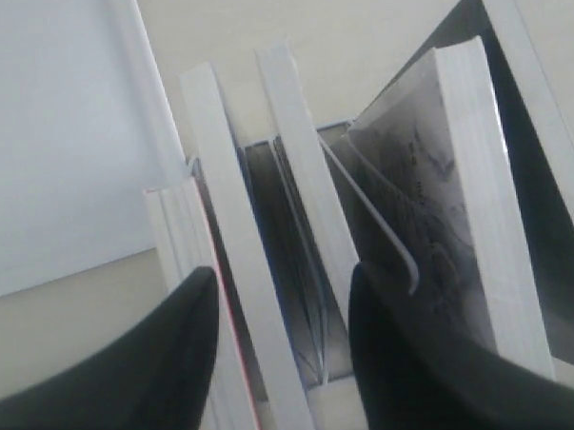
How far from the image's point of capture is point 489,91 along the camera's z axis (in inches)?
6.05

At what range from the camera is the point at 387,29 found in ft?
1.21

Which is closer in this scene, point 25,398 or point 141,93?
point 25,398

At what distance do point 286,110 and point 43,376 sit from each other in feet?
1.02

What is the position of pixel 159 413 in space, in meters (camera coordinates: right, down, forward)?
(-0.017, 0.027, 0.065)

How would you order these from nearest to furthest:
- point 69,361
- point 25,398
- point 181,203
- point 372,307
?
point 25,398 < point 372,307 < point 181,203 < point 69,361

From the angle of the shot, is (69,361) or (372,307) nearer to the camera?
(372,307)

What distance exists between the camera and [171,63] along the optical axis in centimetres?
36.4

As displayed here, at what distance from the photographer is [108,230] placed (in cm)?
35.6

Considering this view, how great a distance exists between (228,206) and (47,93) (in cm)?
28.6

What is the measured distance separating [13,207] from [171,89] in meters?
0.15

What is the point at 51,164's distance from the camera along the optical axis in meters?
0.36

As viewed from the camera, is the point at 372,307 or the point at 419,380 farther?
the point at 372,307

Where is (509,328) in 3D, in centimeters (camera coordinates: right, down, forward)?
(7.2, 3.7, 15.6)

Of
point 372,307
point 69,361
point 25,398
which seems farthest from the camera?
point 69,361

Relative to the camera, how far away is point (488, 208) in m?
0.15

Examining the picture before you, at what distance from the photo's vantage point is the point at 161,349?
0.251 ft

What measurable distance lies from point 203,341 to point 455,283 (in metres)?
0.11

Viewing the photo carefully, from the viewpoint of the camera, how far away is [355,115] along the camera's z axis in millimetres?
365

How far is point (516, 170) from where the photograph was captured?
0.17 meters

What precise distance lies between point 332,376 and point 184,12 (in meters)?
0.30

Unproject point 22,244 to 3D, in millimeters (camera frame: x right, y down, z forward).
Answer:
(-198, 22, 355)

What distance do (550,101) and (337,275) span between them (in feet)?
0.30
